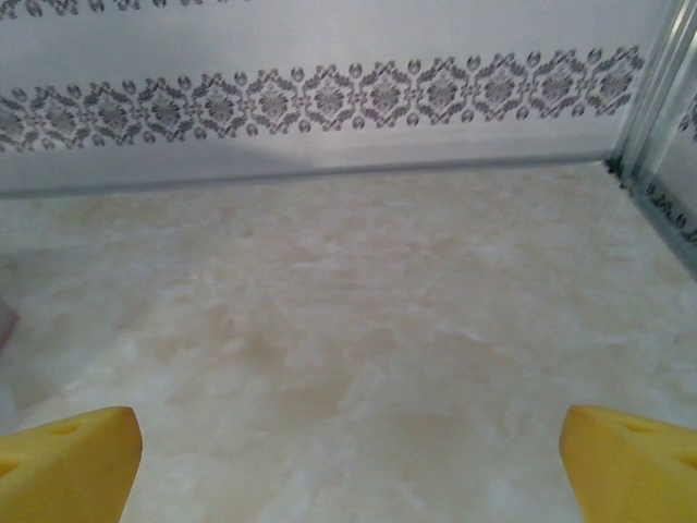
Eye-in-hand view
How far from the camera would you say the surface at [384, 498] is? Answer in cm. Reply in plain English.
The range from the camera to the surface at [384, 498] is 23.7 centimeters.
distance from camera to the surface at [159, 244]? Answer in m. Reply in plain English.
The distance between the lens and the surface at [159, 244] is 0.411 meters.
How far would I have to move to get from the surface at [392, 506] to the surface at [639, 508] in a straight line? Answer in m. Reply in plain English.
The distance from the surface at [392, 506] to the surface at [639, 508] is 0.188 meters.
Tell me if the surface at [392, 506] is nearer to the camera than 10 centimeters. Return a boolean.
false
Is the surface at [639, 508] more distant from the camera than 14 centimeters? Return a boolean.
false
